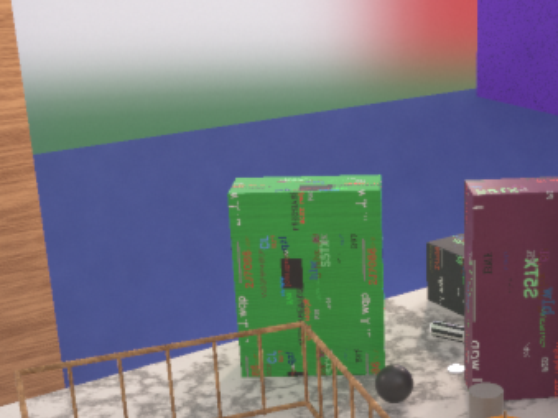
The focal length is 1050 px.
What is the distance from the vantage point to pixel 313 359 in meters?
1.144

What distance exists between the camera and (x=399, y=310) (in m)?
1.322

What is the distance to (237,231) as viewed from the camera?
3.645 feet

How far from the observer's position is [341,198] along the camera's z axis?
3.575 feet

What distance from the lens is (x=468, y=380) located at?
1.083m

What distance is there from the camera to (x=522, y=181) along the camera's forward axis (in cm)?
103.8

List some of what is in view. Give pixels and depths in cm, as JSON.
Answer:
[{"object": "ball", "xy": [394, 384], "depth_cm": 105.2}]

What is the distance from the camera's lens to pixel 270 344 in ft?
3.752

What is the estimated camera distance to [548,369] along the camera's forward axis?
1049 mm
